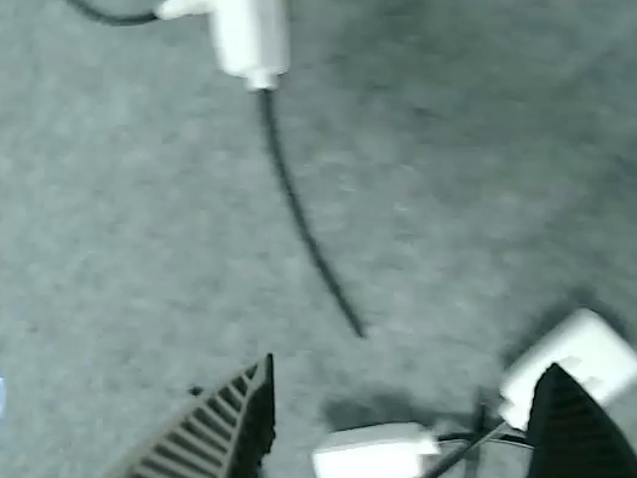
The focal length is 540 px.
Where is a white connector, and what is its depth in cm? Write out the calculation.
Pixel: (377, 455)
Edges: (313, 466), (438, 445)
Span in pixels = √((438 - 313)² + (466 - 445)²) = 127 px
Real span ≈ 6.1 cm
Distance = focal length × real span / span in pixels = 540 × 6.1 / 127 = 25.9 cm
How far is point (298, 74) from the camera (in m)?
0.273
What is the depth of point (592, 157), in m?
0.233
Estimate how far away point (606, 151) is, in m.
0.231
